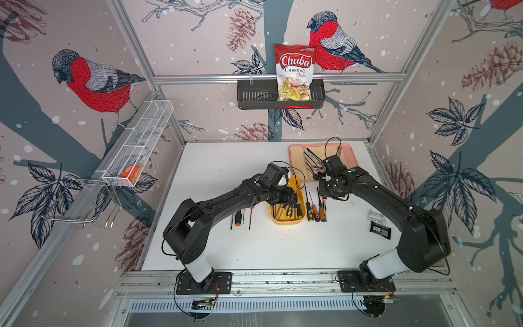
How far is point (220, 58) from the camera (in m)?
0.911
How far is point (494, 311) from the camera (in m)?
0.617
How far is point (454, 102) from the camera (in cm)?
71.8
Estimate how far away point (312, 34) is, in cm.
84.2
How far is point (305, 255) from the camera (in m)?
0.833
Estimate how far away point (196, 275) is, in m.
0.594
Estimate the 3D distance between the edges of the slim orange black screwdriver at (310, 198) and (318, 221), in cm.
11.7
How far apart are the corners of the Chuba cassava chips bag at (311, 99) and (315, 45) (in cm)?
22.0
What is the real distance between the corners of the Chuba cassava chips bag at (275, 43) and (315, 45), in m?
0.173
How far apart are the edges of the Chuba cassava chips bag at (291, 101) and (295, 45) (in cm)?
23.2
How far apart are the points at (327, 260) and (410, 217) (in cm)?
46.2
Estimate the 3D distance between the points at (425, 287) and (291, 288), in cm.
51.0
